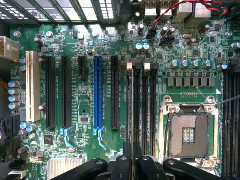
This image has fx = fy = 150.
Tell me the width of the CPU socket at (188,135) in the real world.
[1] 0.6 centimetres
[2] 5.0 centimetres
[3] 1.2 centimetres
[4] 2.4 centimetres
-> 2
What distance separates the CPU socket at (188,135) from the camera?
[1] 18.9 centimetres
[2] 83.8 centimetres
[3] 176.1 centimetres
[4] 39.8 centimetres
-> 1
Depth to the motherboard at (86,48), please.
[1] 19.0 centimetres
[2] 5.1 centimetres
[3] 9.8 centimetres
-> 1
